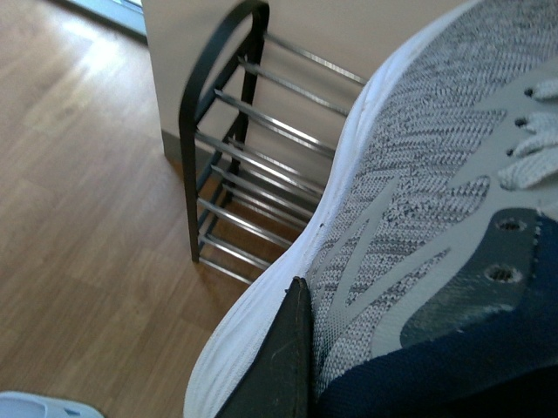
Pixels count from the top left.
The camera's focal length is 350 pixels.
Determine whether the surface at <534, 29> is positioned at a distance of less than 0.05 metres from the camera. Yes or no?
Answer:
no
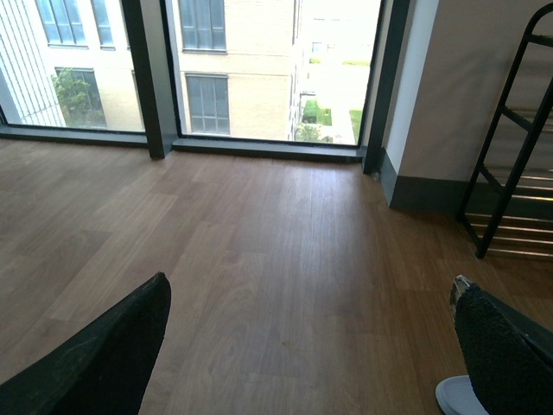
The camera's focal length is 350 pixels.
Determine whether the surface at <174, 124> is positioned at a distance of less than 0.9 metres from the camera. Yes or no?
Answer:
no
